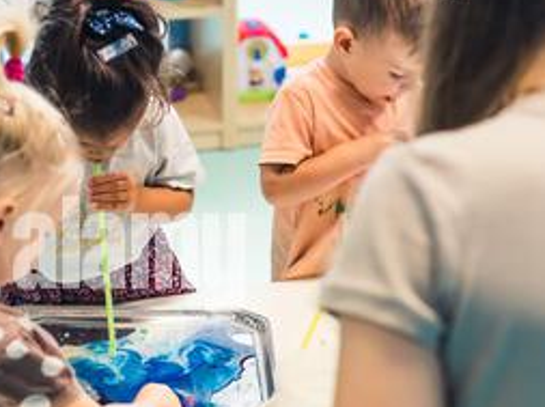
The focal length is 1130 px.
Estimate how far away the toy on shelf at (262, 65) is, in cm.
298.0
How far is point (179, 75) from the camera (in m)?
3.061
